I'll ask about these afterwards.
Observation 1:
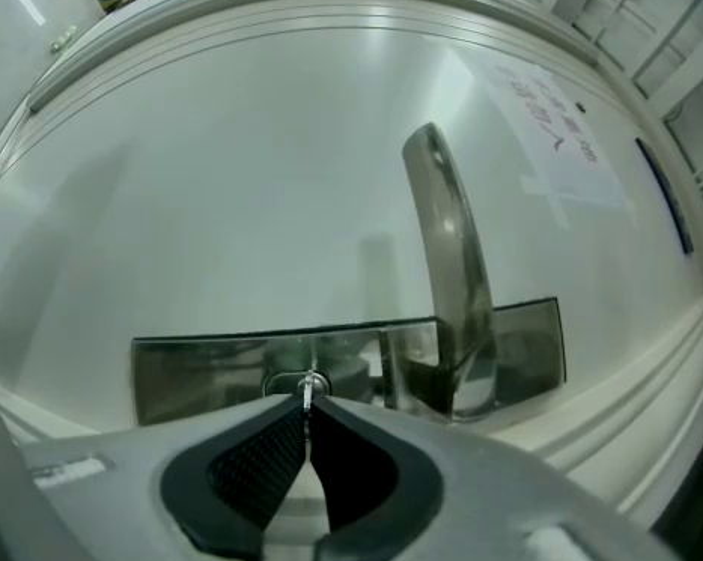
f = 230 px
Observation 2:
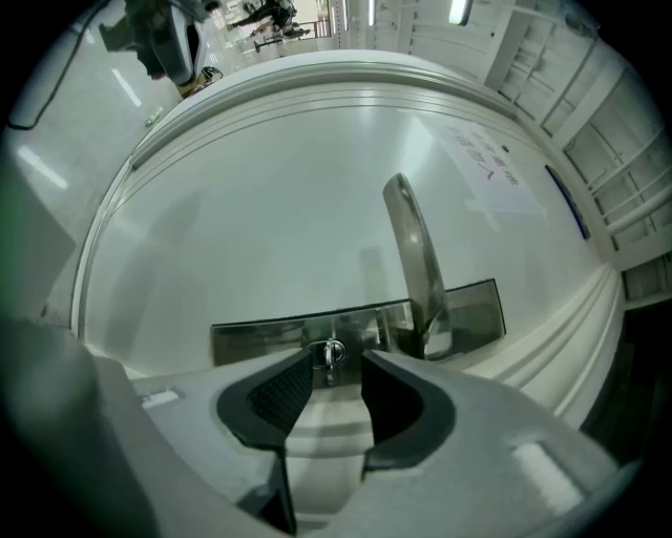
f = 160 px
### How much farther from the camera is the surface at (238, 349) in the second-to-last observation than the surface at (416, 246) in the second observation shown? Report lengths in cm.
2.9 centimetres

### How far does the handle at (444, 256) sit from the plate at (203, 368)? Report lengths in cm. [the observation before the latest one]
approx. 14.6 centimetres

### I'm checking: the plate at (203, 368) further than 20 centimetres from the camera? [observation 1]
no

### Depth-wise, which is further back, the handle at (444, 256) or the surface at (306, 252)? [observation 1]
the surface at (306, 252)

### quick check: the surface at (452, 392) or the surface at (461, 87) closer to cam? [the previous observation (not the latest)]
the surface at (452, 392)

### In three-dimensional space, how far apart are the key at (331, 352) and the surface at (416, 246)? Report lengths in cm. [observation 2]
approx. 10.6 centimetres

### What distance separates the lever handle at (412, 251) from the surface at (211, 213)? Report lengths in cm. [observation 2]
approx. 26.4 centimetres

